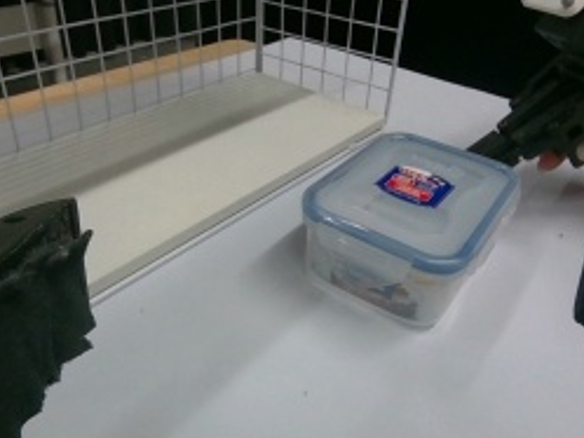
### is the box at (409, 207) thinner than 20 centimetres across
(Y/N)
Y

